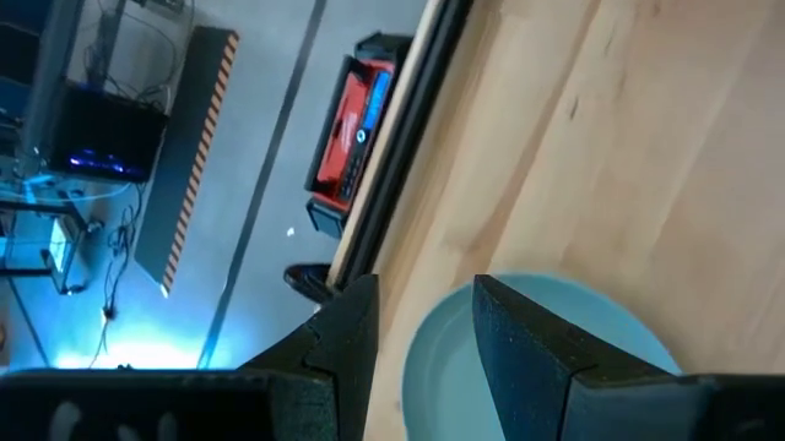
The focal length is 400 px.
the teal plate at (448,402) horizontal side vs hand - right
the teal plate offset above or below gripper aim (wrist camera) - down by 17 cm
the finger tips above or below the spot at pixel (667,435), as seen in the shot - above
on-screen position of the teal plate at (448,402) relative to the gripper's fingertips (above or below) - below
